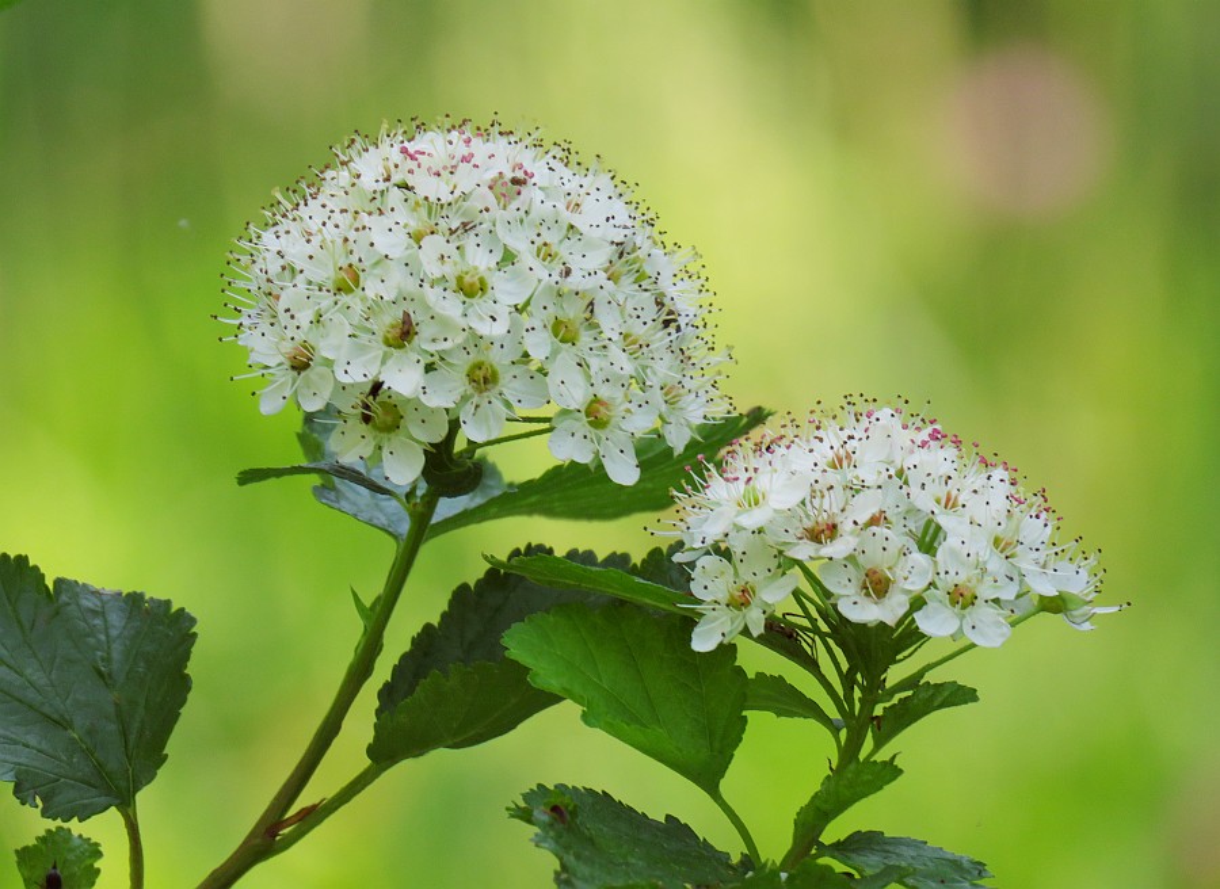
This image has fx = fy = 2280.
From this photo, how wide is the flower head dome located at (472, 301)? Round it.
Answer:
4 cm.
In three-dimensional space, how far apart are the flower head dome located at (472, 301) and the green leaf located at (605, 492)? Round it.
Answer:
4 cm.
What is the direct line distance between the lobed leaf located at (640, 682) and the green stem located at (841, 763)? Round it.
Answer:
2 cm.
